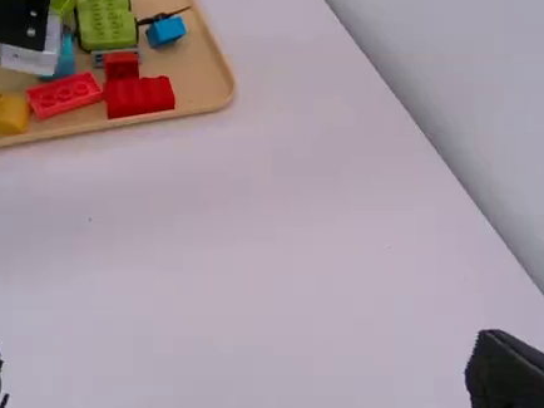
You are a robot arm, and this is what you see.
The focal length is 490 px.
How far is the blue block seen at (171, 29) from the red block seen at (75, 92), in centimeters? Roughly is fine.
12

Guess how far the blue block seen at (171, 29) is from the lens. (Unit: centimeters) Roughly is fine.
51

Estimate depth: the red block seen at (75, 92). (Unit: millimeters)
460

